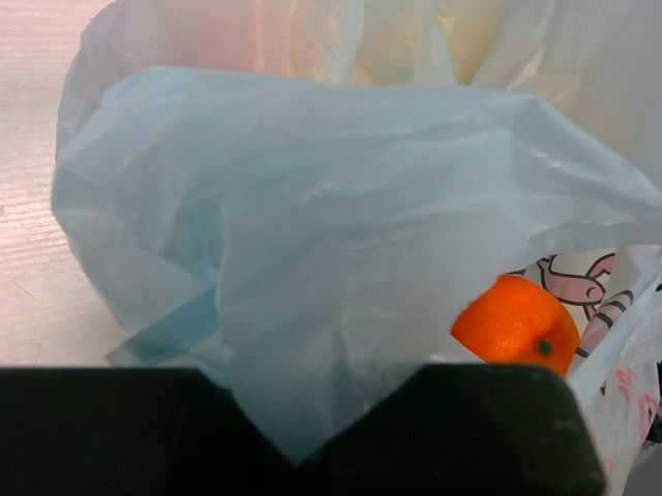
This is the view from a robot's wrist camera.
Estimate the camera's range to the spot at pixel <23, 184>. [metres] 0.152 metres.
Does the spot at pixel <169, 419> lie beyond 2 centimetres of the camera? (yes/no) Yes.
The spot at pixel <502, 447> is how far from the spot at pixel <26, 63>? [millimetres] 200 millimetres.
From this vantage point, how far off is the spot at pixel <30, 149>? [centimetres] 15.4 centimetres.
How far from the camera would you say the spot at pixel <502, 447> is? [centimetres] 3.7 centimetres.
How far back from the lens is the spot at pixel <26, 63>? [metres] 0.155 metres.
